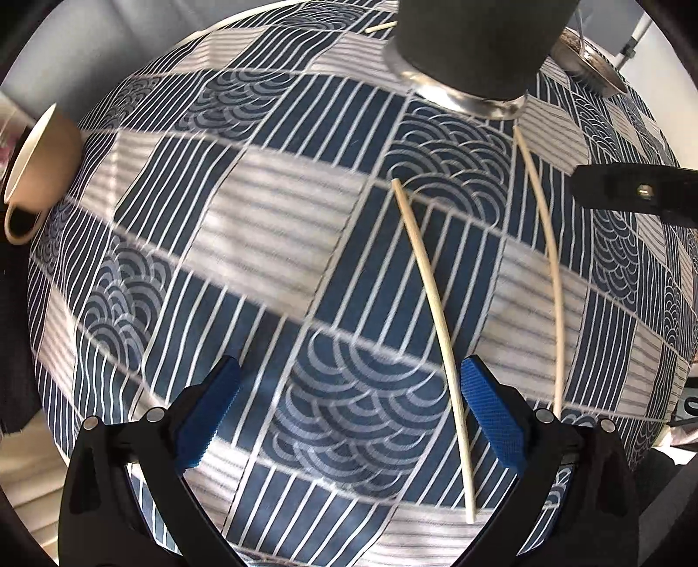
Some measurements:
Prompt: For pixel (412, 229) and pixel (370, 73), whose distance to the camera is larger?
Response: Pixel (370, 73).

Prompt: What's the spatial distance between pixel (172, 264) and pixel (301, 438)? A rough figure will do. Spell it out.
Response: Eleven centimetres.

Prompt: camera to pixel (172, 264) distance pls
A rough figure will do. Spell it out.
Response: Twelve centimetres.

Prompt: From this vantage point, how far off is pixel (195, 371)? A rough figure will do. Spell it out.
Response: Eleven centimetres.

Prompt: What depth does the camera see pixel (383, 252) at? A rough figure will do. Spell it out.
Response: Twelve centimetres.

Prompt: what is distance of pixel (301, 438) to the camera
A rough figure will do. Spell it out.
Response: Eleven centimetres.

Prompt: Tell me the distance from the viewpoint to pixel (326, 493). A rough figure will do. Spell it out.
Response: Ten centimetres.

